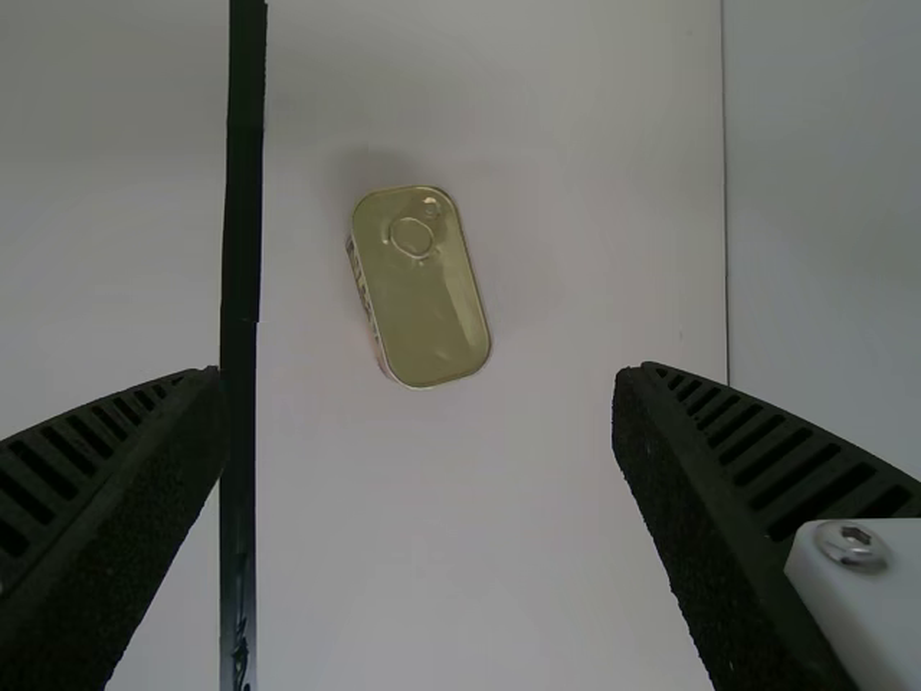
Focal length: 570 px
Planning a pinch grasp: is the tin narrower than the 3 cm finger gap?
no
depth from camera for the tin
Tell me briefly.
28.2 cm from the camera.
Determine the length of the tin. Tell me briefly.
Looks like 9.9 cm.
